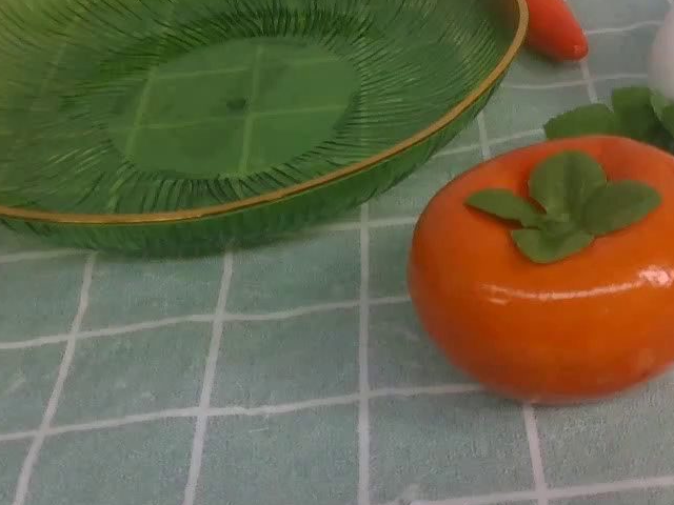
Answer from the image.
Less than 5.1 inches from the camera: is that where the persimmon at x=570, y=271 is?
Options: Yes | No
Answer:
No
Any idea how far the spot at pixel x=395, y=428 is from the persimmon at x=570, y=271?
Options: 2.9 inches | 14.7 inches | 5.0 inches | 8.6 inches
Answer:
2.9 inches
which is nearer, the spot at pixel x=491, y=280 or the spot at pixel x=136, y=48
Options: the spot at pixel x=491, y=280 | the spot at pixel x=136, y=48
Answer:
the spot at pixel x=491, y=280
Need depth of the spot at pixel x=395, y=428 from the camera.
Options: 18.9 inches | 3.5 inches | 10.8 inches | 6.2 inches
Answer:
10.8 inches
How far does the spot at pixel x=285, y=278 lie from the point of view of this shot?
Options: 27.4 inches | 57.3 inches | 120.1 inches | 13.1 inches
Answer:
13.1 inches
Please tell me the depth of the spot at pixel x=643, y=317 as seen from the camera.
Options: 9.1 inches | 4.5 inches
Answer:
9.1 inches
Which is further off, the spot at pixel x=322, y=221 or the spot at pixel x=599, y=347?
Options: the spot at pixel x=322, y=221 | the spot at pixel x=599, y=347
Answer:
the spot at pixel x=322, y=221
